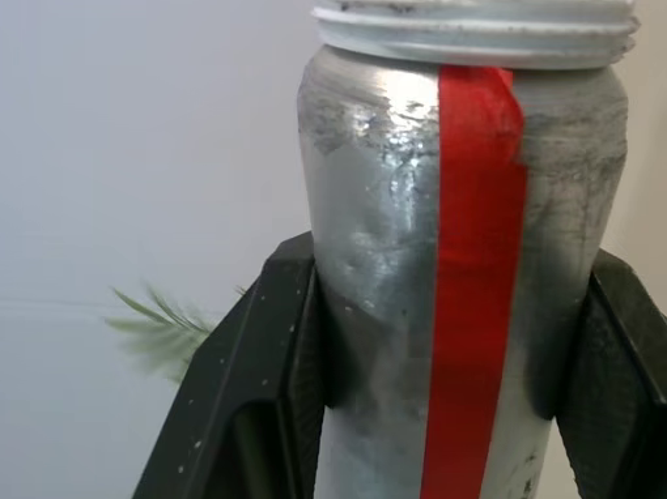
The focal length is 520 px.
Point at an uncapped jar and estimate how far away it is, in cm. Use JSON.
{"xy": [463, 277], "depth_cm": 6.2}
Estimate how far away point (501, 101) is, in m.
0.058
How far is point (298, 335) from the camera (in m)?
0.064
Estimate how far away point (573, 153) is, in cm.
6.0
